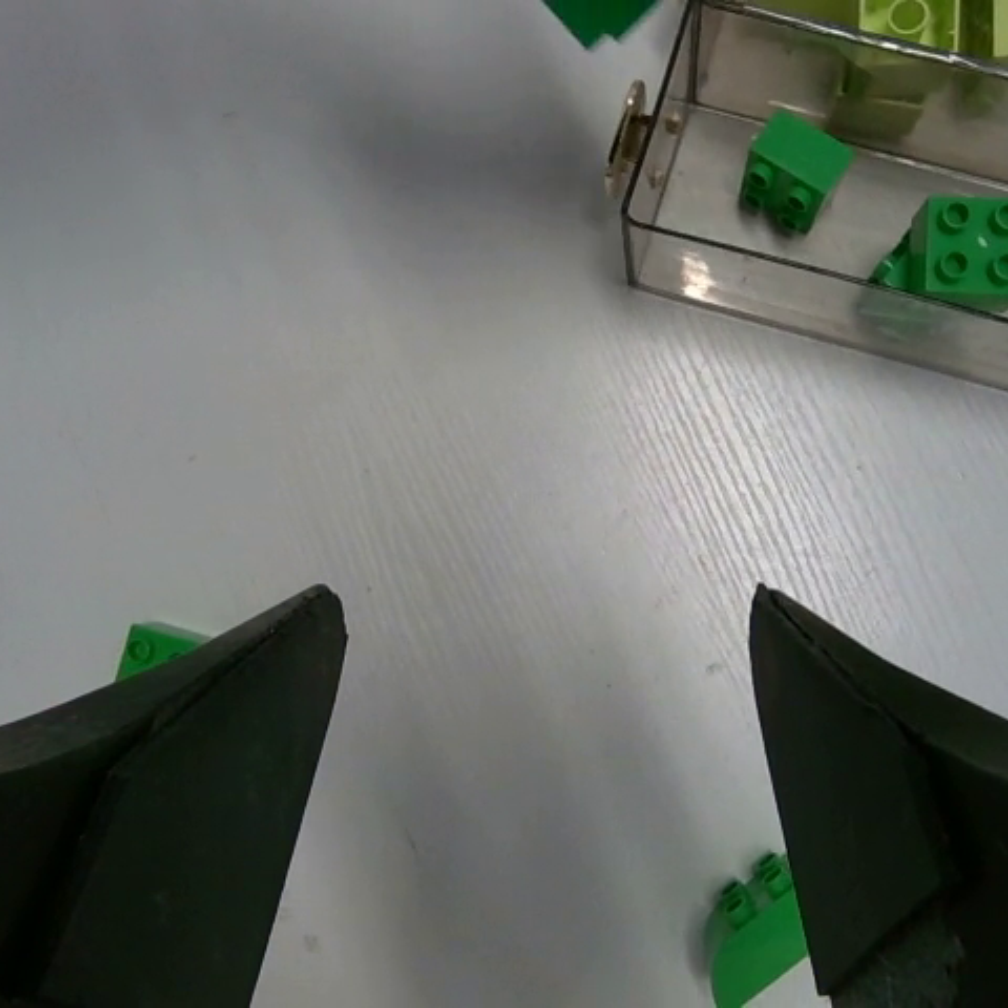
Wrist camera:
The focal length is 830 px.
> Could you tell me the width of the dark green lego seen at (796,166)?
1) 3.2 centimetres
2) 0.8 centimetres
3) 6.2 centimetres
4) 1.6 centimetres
1
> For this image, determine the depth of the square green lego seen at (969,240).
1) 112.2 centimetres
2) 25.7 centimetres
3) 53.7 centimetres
2
